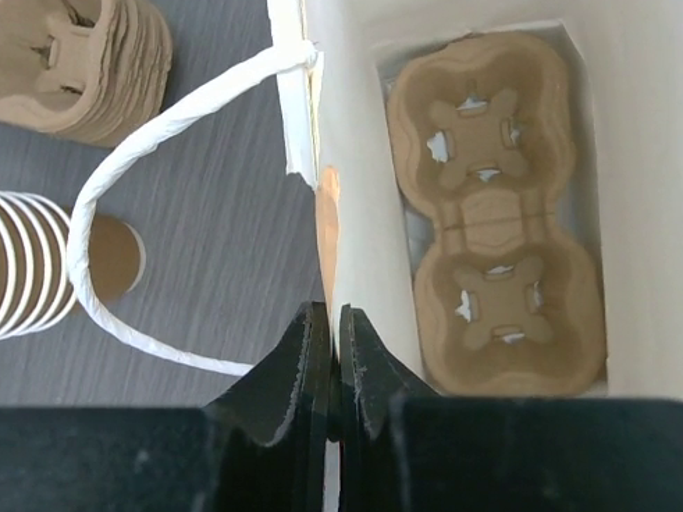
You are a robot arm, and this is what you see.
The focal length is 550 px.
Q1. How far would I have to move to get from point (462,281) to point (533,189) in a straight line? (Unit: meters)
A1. 0.066

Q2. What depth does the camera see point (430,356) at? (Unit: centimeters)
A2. 31.7

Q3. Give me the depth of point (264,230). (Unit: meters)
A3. 0.401

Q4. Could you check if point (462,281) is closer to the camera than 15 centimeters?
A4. nope

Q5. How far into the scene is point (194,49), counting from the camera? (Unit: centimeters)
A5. 40.9

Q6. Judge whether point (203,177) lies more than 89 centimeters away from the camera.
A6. nope

